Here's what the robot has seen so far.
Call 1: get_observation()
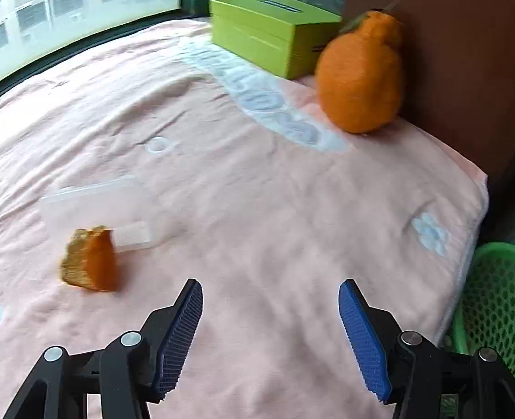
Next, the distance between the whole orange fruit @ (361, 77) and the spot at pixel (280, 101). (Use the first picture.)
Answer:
12 centimeters
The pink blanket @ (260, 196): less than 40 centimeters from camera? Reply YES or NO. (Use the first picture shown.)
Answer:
YES
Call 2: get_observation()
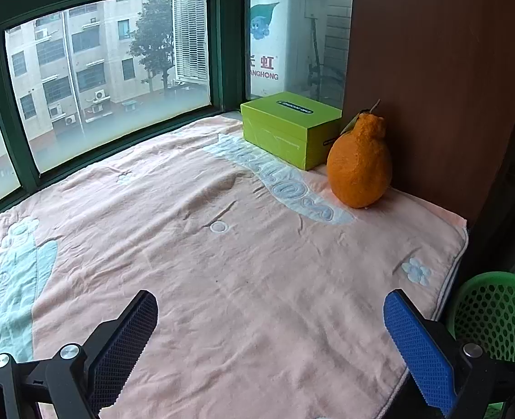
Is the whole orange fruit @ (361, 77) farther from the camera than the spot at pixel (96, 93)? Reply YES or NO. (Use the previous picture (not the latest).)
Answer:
NO
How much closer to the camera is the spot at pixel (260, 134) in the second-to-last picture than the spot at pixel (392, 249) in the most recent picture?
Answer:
7 centimeters
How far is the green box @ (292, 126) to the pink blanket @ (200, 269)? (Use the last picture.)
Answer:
31 centimeters
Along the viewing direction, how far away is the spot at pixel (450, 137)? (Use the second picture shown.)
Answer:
35 centimeters
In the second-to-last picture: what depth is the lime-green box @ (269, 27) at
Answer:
34 centimeters
